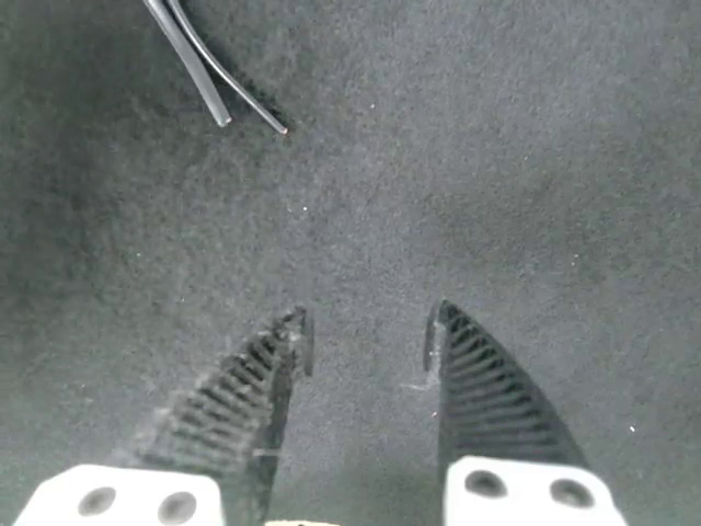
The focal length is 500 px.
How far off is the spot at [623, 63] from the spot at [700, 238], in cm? 6.6
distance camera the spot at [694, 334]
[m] 0.181
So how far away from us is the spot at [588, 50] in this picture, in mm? 150
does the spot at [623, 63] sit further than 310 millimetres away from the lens No
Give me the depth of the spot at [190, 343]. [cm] 18.1
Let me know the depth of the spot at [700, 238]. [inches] 6.7
